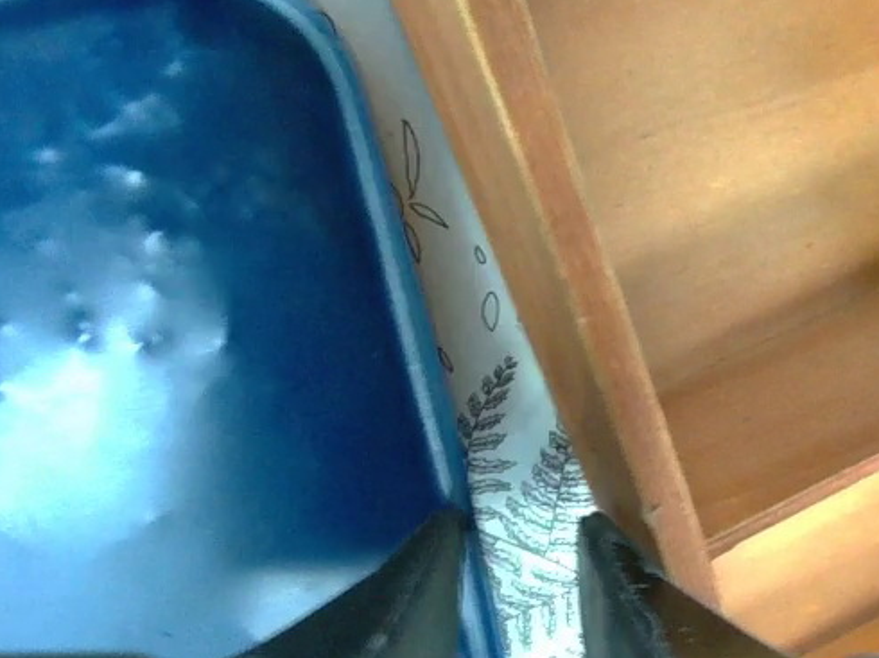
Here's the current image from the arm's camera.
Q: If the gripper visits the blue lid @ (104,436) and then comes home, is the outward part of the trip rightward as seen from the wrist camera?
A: No.
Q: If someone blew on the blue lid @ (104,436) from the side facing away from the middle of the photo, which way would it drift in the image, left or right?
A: Right.
